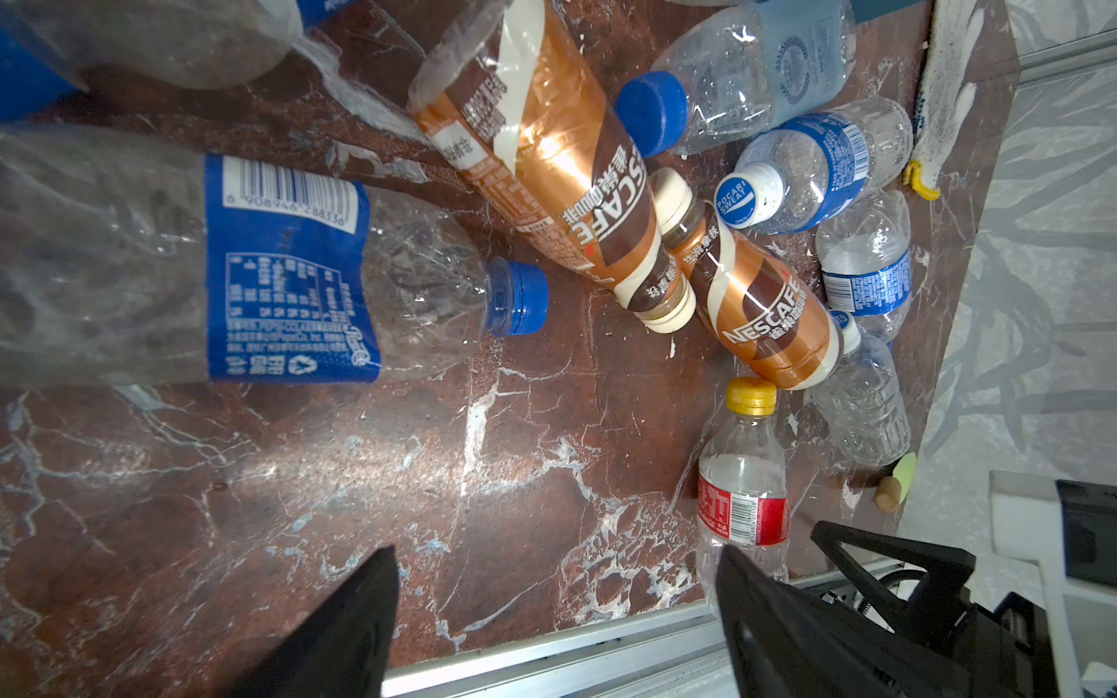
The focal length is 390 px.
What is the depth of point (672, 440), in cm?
27.7
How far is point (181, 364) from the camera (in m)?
0.094
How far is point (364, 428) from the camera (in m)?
0.166
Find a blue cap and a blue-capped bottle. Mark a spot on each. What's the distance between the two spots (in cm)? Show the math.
Blue cap: at (653, 110), depth ≈ 17.4 cm
Blue-capped bottle: at (184, 265), depth ≈ 9.6 cm
Gap in the image plane ≈ 15.6 cm
Depth gap = 17.4 − 9.6 = 7.8 cm
Distance = √(gap in the image plane² + depth gap²) = √(15.6² + 7.8²) = 17.4 cm
